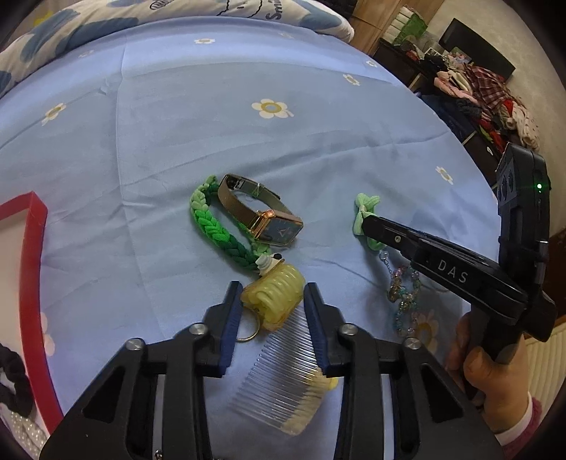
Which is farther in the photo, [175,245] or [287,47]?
[287,47]

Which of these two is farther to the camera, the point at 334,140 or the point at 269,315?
the point at 334,140

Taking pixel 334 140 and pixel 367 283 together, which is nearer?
pixel 367 283

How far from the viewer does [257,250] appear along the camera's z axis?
144 mm

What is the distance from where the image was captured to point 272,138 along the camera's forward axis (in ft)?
0.70

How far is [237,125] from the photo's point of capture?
0.21 m

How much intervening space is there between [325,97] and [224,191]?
27.5 cm

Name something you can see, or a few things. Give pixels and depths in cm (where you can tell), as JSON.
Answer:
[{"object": "red-rimmed tray", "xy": [34, 269]}, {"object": "bed", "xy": [377, 118], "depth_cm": 32.0}, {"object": "green braided bracelet", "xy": [219, 230]}, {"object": "black scrunchie", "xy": [15, 379]}, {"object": "yellow coiled hair tie", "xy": [274, 297]}, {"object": "clear comb", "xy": [287, 375]}]

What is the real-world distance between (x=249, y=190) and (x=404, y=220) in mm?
170

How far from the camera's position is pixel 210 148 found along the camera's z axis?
18.7 cm

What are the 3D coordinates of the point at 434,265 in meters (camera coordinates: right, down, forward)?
(0.093, 0.019, 0.099)

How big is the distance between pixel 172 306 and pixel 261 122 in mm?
203

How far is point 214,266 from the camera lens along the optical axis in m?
0.14

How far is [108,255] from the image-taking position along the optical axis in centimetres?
12.3

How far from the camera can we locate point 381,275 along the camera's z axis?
17.0cm

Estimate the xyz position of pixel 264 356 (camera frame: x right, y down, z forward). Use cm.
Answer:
(-0.5, 7.7, 12.1)

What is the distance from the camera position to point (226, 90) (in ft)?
0.78

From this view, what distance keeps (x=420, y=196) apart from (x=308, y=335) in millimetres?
236
